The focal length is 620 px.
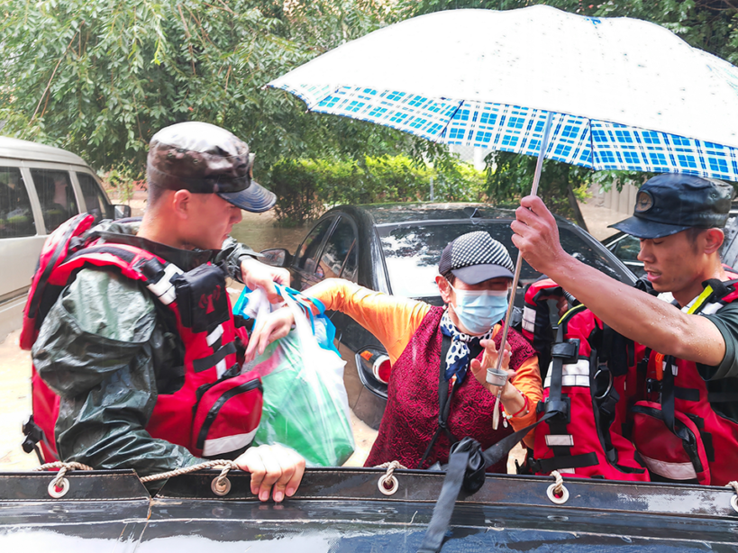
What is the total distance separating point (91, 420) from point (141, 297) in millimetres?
303

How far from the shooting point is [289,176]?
480 inches

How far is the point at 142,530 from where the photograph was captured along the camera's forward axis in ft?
4.07

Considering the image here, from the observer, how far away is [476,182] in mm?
12803

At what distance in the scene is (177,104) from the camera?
796 centimetres

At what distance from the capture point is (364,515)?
4.31 ft

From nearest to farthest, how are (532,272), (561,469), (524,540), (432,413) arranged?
(524,540), (561,469), (432,413), (532,272)

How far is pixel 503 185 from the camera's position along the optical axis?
8124 mm

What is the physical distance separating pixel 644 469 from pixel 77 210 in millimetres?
6998

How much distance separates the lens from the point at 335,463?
1.80m

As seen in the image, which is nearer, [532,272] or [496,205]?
[532,272]

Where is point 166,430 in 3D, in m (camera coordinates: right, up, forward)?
(-0.52, -0.40, 1.61)

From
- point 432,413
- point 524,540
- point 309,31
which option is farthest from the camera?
point 309,31

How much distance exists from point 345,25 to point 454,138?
7.71 meters

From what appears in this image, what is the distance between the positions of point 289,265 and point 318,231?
390 millimetres

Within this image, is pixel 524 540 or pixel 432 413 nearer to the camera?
pixel 524 540

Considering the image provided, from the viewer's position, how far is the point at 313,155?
942cm

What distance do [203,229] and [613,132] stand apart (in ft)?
4.84

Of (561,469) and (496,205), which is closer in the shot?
(561,469)

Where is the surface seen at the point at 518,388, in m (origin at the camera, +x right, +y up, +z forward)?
(0.49, -0.37, 2.06)

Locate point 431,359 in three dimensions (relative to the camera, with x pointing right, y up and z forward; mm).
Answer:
(223, -298, 2232)

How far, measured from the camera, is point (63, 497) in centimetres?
129

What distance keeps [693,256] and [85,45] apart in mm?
8010
